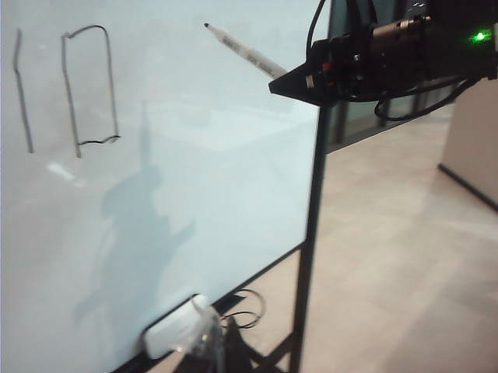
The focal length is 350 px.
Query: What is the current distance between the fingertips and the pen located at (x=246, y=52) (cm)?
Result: 34.3 cm.
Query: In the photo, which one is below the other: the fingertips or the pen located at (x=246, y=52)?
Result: The fingertips.
